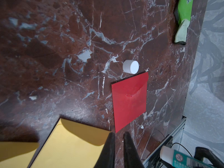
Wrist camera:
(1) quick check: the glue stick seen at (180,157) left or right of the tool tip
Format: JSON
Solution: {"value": "right"}
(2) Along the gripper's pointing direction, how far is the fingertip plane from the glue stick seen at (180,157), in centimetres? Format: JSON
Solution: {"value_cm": 2.0}
